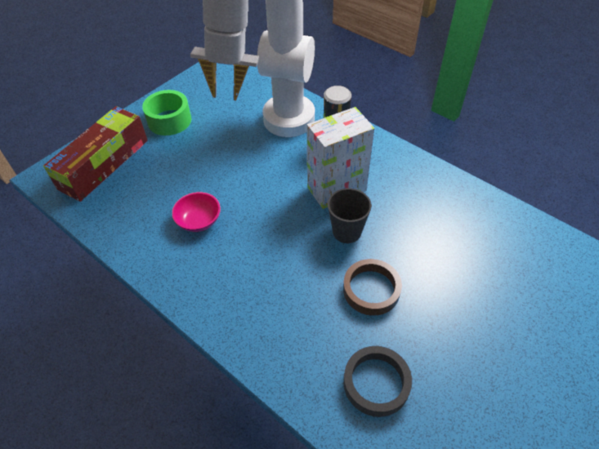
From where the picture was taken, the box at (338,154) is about 88.8 centimetres away.
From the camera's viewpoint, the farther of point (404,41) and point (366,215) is point (404,41).
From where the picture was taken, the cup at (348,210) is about 94.4 centimetres away.
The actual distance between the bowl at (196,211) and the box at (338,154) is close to 29.6 centimetres.
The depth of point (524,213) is 97.0 centimetres.
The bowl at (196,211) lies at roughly 98.1 centimetres from the camera.
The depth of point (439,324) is 83.2 centimetres.
